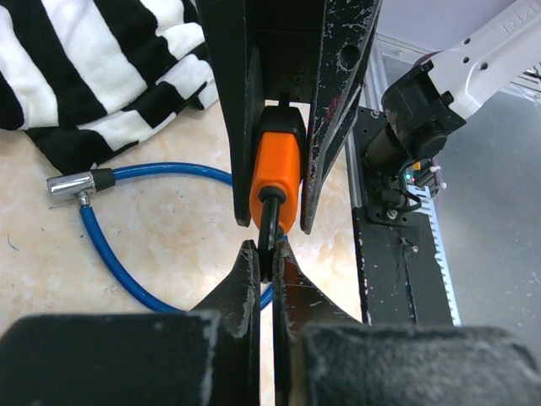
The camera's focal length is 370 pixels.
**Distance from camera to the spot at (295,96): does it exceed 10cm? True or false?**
true

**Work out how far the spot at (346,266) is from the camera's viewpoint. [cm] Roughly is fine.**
Approximately 44cm.

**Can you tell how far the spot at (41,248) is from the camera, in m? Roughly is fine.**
0.34m from the camera.

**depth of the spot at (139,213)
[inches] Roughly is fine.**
It's 15in away.

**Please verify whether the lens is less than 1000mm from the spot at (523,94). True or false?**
true

